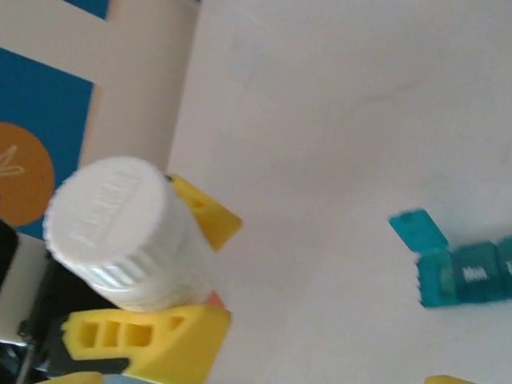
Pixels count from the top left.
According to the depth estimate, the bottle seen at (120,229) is 12.0 cm from the camera.
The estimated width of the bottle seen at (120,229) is 3.9 cm.
